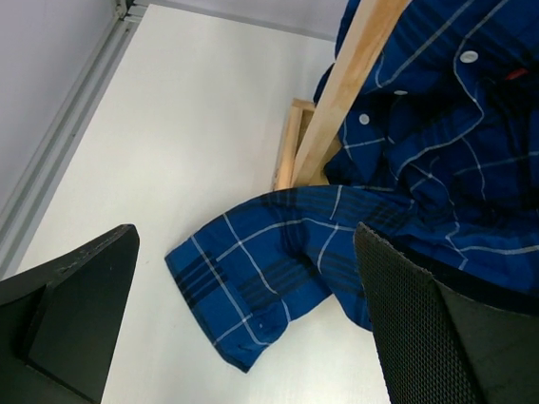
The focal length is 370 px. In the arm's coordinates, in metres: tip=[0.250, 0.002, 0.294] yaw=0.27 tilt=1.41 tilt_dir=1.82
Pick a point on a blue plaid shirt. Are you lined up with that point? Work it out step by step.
Blue plaid shirt: at (436, 164)
Spot straight below the gripper: (216, 338)
Offset right in the picture ~ 0.241 m
Offset up in the picture ~ 0.176 m
Picture right, in the arm's axes = (cos(yaw), sin(yaw)) = (cos(0.27), sin(0.27)) = (0.964, 0.267)
Picture up, in the arm's axes = (-sin(yaw), cos(yaw)) = (-0.267, 0.964)
Move = offset right * picture right + offset up * picture up = 0.241 * (0.964, 0.267) + 0.176 * (-0.267, 0.964) = (0.185, 0.234) m
New position = tip + move = (0.250, 0.002) + (0.185, 0.234) = (0.435, 0.236) m
Length of the move = sqrt(0.185**2 + 0.234**2) = 0.298 m
Lined up (within 0.02 m)? 0.298 >= 0.02, so no
